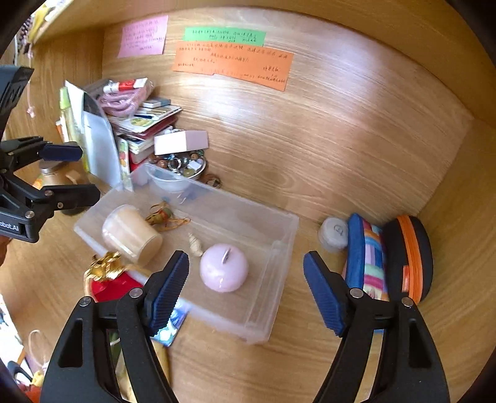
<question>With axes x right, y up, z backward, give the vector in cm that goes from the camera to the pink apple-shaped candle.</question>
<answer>(-2.4, -7.2, -21.7)</answer>
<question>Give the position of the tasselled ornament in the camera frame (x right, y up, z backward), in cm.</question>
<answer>(-12.7, -1.6, -28.6)</answer>
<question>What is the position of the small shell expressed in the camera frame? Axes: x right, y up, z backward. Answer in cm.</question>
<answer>(-7.2, -5.4, -26.5)</answer>
